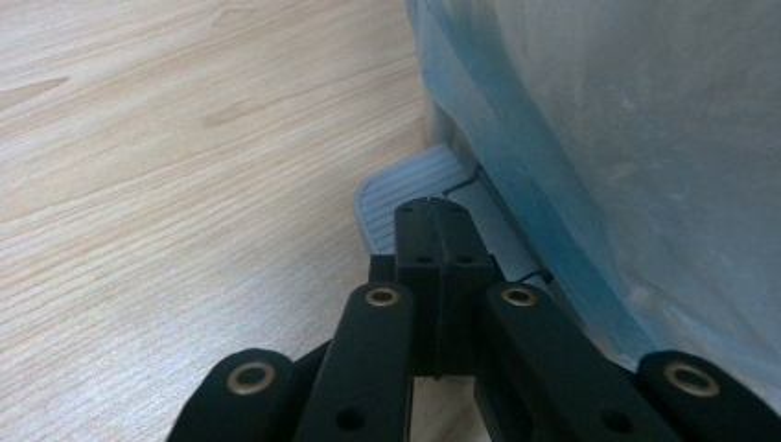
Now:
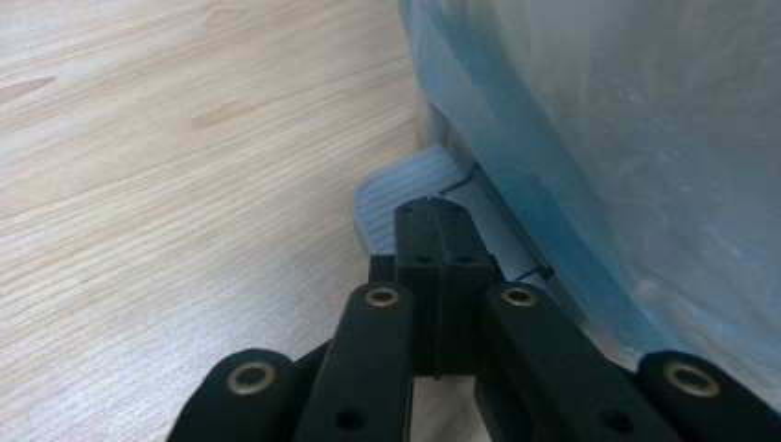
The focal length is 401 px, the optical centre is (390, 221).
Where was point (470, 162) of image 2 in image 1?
[475, 163]
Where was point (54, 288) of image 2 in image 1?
[69, 284]
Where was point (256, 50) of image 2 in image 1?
[265, 49]
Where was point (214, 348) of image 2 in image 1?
[225, 345]
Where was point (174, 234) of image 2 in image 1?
[185, 232]
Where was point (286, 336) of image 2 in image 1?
[296, 332]
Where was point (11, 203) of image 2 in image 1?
[28, 201]
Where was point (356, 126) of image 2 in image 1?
[365, 124]
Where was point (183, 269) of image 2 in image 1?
[194, 267]
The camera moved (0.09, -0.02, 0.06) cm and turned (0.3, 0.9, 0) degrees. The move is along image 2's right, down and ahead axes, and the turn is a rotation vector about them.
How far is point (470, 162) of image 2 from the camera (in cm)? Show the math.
Same point in image 1: (475, 163)
Lens distortion: small
Without the rotation = (475, 163) rotated by (-0.3, -0.9, 0) degrees = (468, 165)
Shift in y = 165 - 162 = 3 px, too small to triangulate
Depth by eye ≈ 11.8 cm
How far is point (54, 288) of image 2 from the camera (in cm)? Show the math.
Same point in image 1: (69, 284)
Lens distortion: small
Without the rotation = (69, 284) rotated by (-0.3, -0.9, 0) degrees = (58, 287)
Shift in x = 58 - 54 = 4 px, too small to triangulate
Depth by eye ≈ 11.5 cm
